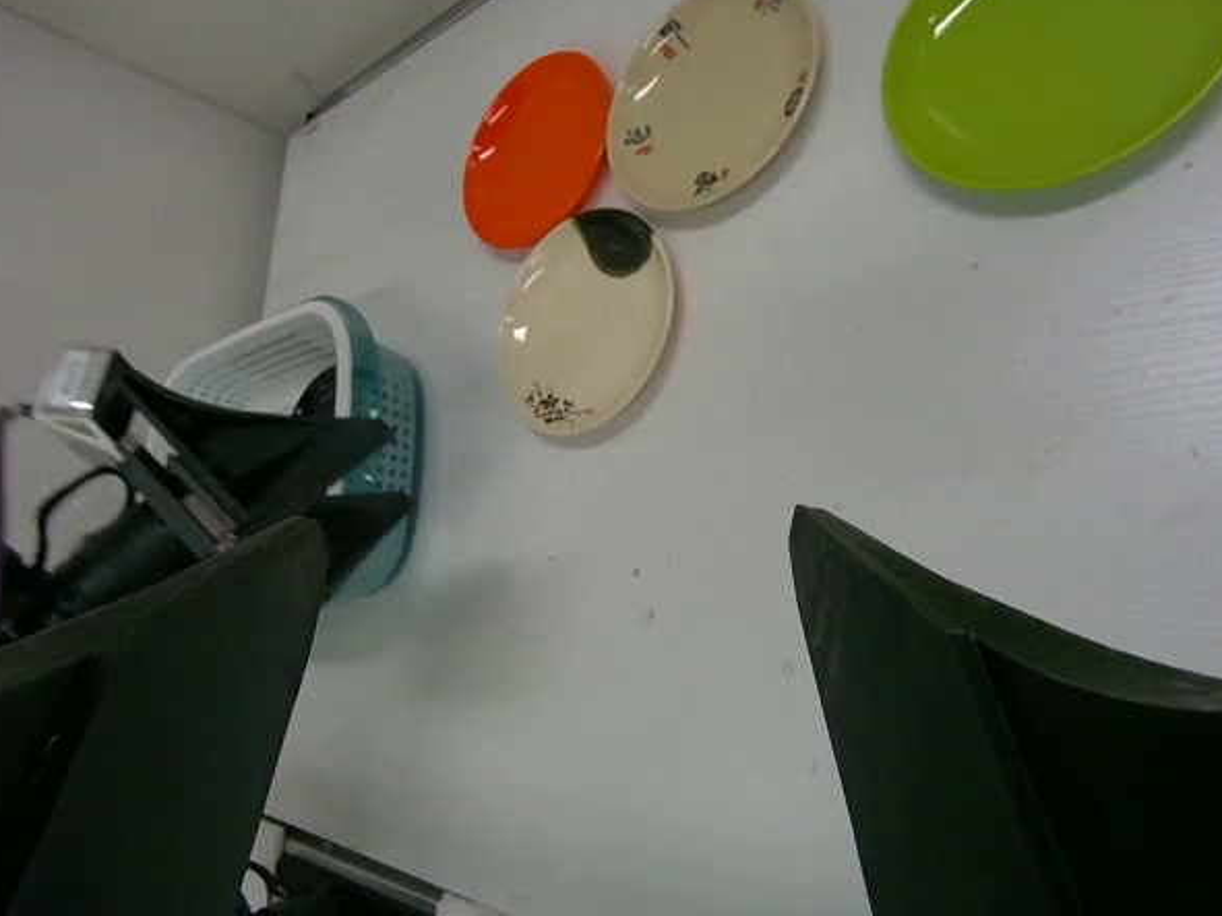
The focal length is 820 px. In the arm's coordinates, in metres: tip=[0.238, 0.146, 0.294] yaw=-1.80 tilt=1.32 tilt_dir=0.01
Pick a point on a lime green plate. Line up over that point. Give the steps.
Lime green plate: pixel (1051, 46)
Spot straight below the gripper: (1015, 632)
Gap right in the picture ≈ 0.068 m
Gap up in the picture ≈ 0.252 m
Picture right, in the arm's axes = (cos(yaw), sin(yaw)) = (cos(-1.80), sin(-1.80)) = (-0.227, -0.974)
Picture up, in the arm's axes = (-sin(yaw), cos(yaw)) = (0.974, -0.227)
Move = gap right × picture right + gap up × picture up = 0.068 × (-0.227, -0.974) + 0.252 × (0.974, -0.227) = (0.230, -0.123) m
Target = tip + move = (0.238, 0.146) + (0.230, -0.123) = (0.468, 0.023) m
Distance to move = √(0.230² + (-0.123)²) = 0.261 m
Lined up before moving (within 0.02 m)? 0.261 ≥ 0.02, so no
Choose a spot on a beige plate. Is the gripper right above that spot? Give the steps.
Beige plate: pixel (712, 98)
Spot straight below the gripper: (1015, 632)
Gap right in the picture ≈ -0.109 m
Gap up in the picture ≈ 0.328 m
Picture right, in the arm's axes = (cos(yaw), sin(yaw)) = (cos(-1.80), sin(-1.80)) = (-0.227, -0.974)
Picture up, in the arm's axes = (-sin(yaw), cos(yaw)) = (0.974, -0.227)
Move = gap right × picture right + gap up × picture up = -0.109 × (-0.227, -0.974) + 0.328 × (0.974, -0.227) = (0.344, 0.032) m
Target = tip + move = (0.238, 0.146) + (0.344, 0.032) = (0.582, 0.178) m
Distance to move = √(0.344² + 0.032²) = 0.345 m
Lined up (within 0.02 m)? 0.345 ≥ 0.02, so no
